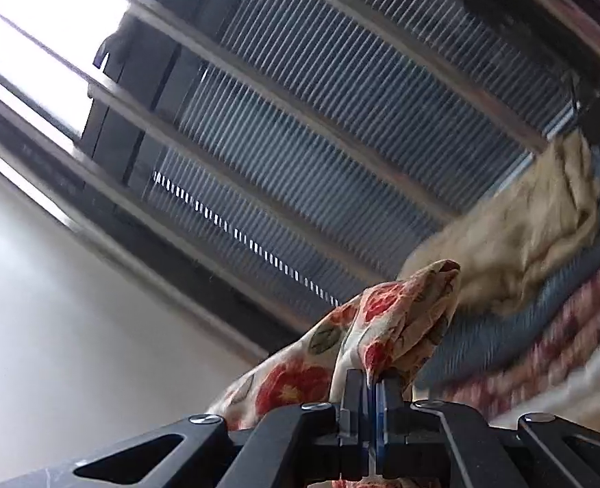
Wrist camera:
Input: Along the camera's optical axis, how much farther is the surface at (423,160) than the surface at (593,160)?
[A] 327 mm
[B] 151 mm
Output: A
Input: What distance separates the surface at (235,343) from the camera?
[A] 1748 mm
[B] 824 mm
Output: B
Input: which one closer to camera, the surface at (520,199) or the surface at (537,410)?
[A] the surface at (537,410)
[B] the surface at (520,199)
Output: A
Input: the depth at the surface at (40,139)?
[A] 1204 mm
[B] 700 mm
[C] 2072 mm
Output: B
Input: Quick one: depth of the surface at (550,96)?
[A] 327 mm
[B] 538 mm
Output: B
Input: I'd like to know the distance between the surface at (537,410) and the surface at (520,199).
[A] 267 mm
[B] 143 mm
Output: B
